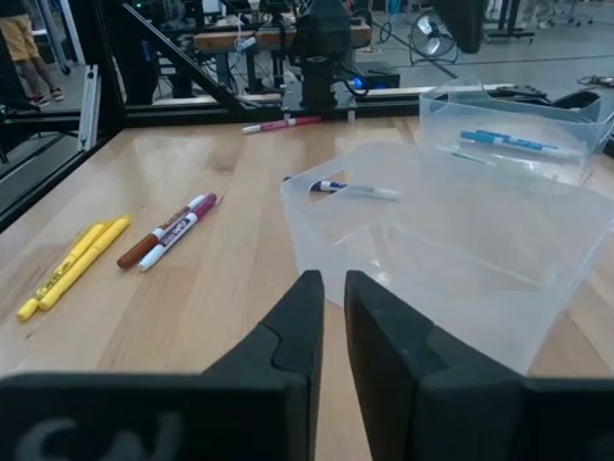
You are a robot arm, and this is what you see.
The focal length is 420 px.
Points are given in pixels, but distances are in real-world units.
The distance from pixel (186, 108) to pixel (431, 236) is 548 mm.
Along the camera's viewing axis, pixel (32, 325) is 307 mm out.
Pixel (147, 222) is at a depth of 438 mm.
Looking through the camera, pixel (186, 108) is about 750 mm away.
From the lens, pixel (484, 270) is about 349 mm away.
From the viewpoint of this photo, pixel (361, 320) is 86 mm away.
